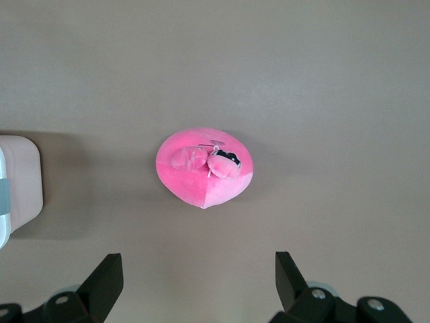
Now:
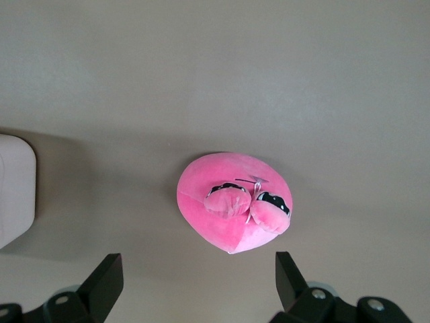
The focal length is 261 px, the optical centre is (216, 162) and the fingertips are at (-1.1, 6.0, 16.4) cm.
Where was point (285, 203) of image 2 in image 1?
[237, 157]
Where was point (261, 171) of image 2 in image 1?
[220, 138]
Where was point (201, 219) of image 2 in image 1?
[174, 180]
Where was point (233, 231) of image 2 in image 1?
[199, 185]
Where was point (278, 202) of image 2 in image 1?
[229, 156]
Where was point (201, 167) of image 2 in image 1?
[172, 140]
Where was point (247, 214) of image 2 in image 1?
[207, 169]
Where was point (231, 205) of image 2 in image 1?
[189, 158]
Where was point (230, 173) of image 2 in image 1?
[194, 141]
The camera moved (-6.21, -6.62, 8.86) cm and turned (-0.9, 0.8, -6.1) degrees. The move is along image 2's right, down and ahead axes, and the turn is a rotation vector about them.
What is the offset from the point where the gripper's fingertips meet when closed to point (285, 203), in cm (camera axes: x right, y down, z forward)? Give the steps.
Match in image 1: (237, 157)
Lens distortion: small
Without the rotation = (237, 157) rotated by (0.9, -0.8, 6.1) degrees = (234, 155)
Shift in x = 234 − 285 = -51 px
Pixels from centre = 234 − 216 = 18 px
Depth = (focal length × move right − pixels from centre × move ahead) / shift = (261 × (-6.21) − 18 × 8.86) / (-51) = (-1620.81 − 159.48) / (-51) = -1780.29 / (-51) = 34.9 cm
Right of the camera = (x − centre x) × depth / focal length = (285 − 216) × 34.9 / 261 = 9.2 cm
Down from the camera = (y − centre y) × depth / focal length = (203 − 162) × 34.9 / 261 = 5.5 cm
From the fingertips = (right, down, depth) − fingertips = (9.2, 5.5, 34.9) − (-1.1, 6.0, 16.4) = (10.3, -0.5, 18.5) cm
Between the fingers? no
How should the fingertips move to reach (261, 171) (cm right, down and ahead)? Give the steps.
Match in image 1: (220, 138)
Lens distortion: small
Without the rotation = (220, 138) rotated by (0.9, -0.8, 6.1) degrees = (219, 134)
Shift in x = 219 − 261 = -42 px
Pixels from centre = 219 − 216 = 3 px
Depth = (focal length × move right − pixels from centre × move ahead) / shift = (261 × (-6.21) − 3 × 8.86) / (-42) = (-1620.81 − 26.58) / (-42) = -1647.39 / (-42) = 39.2 cm
Right of the camera = (x − centre x) × depth / focal length = (261 − 216) × 39.2 / 261 = 6.8 cm
Down from the camera = (y − centre y) × depth / focal length = (171 − 162) × 39.2 / 261 = 1.4 cm
From the fingertips = (right, down, depth) − fingertips = (6.8, 1.4, 39.2) − (-1.1, 6.0, 16.4) = (7.9, -4.6, 22.8) cm
Between the fingers? no
